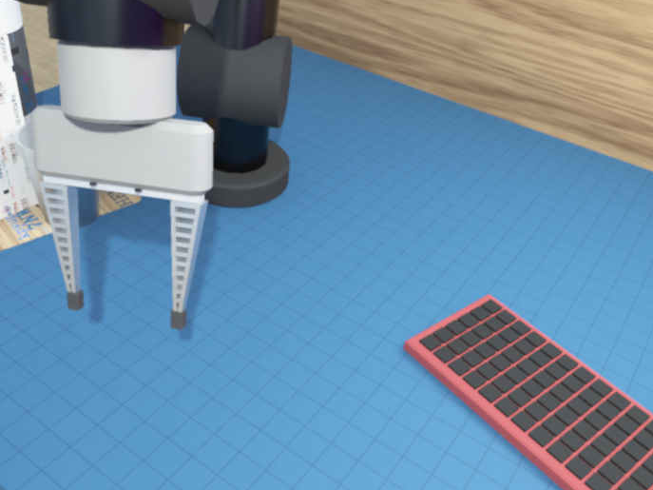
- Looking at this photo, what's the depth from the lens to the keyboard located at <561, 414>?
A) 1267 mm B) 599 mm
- B) 599 mm
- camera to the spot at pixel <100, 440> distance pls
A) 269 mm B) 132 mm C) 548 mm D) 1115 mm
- C) 548 mm
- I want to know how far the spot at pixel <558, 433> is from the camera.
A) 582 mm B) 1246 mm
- A) 582 mm
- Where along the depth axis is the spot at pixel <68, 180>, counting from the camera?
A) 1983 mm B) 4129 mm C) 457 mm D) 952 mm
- C) 457 mm
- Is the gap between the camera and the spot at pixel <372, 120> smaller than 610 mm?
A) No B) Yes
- A) No
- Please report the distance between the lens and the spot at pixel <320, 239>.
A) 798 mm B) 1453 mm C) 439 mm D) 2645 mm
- A) 798 mm
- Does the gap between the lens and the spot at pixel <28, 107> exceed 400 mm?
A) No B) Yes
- B) Yes
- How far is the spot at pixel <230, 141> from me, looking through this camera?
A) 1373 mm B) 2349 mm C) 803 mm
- C) 803 mm
